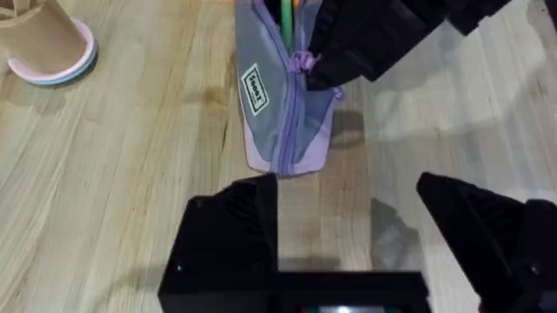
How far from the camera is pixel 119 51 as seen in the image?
0.332m

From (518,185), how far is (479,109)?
0.085 m

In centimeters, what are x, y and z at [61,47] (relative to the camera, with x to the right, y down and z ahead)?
(-19.4, -10.2, 28.7)

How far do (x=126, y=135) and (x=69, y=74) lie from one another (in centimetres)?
8.2

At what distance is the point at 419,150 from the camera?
308 millimetres

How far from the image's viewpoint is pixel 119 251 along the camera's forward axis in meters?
0.256

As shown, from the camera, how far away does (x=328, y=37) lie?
0.197m

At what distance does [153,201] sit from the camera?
273 millimetres

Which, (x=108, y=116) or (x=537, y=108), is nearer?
(x=108, y=116)

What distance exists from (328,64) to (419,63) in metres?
0.204

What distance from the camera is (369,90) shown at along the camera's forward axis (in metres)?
0.332

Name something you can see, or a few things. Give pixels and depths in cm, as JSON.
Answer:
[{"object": "bag", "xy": [283, 113], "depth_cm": 24.0}]

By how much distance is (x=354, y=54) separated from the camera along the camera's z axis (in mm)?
183

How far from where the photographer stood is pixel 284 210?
27.6 cm

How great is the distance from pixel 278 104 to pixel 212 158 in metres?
0.087

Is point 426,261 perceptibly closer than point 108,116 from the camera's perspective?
Yes

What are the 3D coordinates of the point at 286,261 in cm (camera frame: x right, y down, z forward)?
(0.9, 8.3, 26.0)

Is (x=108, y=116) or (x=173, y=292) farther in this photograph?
(x=108, y=116)
